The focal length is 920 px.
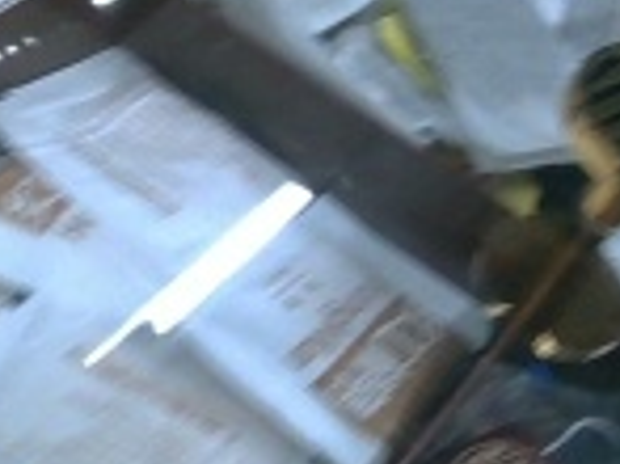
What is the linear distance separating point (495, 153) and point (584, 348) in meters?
0.042

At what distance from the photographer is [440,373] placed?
18.6 cm

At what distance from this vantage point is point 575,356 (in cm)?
18.3

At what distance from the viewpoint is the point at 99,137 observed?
208 millimetres

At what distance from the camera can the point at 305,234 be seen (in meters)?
0.205

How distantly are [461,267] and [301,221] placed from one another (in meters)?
0.036

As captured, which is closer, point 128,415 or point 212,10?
point 128,415

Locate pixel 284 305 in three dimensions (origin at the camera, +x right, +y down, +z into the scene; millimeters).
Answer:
(-6, 15, 185)

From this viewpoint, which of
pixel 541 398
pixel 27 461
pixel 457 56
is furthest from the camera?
pixel 457 56

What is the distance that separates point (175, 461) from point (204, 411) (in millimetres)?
11

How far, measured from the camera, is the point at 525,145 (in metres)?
0.199

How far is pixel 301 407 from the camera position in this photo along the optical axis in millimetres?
166

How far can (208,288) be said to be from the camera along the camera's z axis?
18.3 cm

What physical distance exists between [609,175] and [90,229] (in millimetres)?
101

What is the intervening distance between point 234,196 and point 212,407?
0.183 feet

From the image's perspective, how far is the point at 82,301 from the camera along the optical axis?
6.97 inches

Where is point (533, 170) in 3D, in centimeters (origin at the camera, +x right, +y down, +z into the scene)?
(4.6, -1.3, 19.8)

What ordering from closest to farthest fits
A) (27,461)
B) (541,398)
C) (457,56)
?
1. (27,461)
2. (541,398)
3. (457,56)

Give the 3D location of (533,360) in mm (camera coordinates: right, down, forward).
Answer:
(42, 25, 184)

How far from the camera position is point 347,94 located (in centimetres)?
19.7

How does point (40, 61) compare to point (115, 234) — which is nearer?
point (115, 234)

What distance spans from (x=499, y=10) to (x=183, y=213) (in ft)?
0.290
